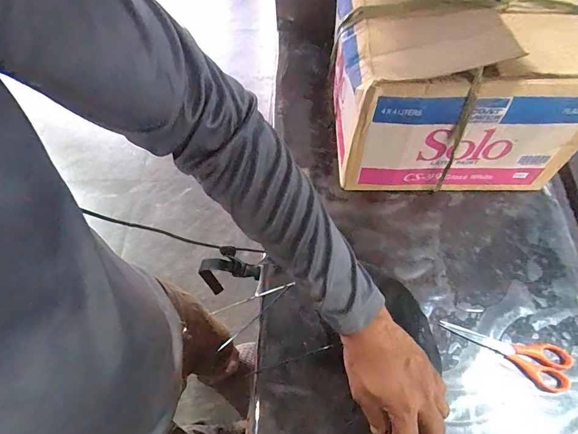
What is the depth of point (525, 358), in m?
0.511
